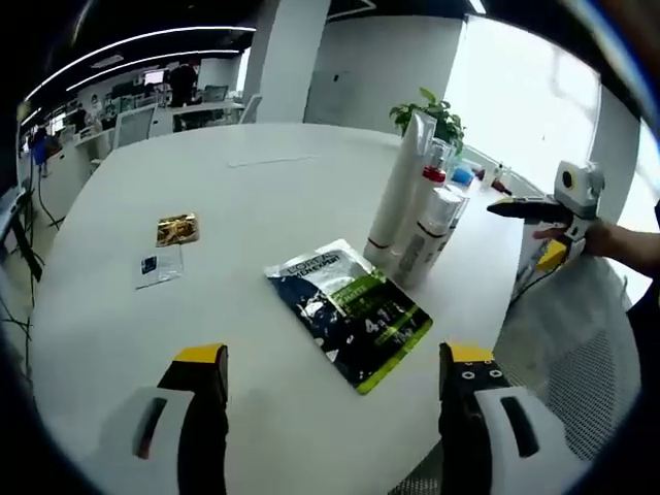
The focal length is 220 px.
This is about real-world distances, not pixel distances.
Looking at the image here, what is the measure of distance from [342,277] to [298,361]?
0.11 meters

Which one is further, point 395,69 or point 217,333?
point 395,69

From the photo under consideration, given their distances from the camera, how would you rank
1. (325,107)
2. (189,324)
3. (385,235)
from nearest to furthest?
1. (189,324)
2. (385,235)
3. (325,107)

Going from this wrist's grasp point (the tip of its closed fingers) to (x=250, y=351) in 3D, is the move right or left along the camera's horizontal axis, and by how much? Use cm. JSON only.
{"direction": "left", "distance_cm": 6.8}

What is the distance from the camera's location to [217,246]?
24.1 centimetres

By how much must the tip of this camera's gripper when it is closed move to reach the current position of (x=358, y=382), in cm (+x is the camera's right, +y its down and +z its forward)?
(2.3, 6.2, 3.0)

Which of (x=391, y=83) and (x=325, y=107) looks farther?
(x=325, y=107)

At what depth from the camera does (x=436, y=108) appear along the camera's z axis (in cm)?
79.5

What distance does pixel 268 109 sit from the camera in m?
2.39

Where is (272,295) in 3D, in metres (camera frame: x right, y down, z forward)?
(-0.061, 0.049, 0.207)

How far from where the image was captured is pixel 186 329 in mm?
153

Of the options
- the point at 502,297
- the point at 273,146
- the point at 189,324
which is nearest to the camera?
the point at 189,324

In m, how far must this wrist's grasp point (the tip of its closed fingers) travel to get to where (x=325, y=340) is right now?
0.06

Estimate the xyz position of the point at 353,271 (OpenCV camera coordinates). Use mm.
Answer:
(22, 29, 249)

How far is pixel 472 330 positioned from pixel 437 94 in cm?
269.2

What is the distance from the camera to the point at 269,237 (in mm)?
274

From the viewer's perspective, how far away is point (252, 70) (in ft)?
6.89

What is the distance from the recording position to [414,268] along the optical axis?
0.23m

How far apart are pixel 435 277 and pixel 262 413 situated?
265 millimetres

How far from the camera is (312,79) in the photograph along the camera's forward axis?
9.722 ft

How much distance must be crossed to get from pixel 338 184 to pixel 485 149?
2253 mm

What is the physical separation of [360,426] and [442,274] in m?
0.24

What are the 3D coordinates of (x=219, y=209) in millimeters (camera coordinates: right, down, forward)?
(-178, -57, 300)

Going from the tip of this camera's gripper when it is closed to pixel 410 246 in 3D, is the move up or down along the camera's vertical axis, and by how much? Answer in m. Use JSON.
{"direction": "up", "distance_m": 0.050}

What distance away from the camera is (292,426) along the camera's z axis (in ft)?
0.38

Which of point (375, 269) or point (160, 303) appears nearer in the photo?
point (160, 303)

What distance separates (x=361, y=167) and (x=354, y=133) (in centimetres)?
65.0
